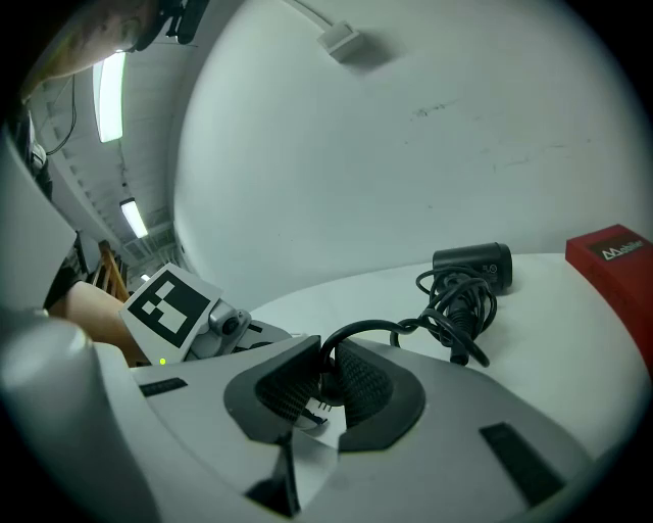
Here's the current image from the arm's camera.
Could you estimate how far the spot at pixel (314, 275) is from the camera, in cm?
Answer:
~58.2 centimeters
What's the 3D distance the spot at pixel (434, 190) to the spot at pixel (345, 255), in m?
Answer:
~0.293 meters
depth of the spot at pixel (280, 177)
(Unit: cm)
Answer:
~46.2 centimeters
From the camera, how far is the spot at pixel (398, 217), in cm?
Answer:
~33.8 centimeters
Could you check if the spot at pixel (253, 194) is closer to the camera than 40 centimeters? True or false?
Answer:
false
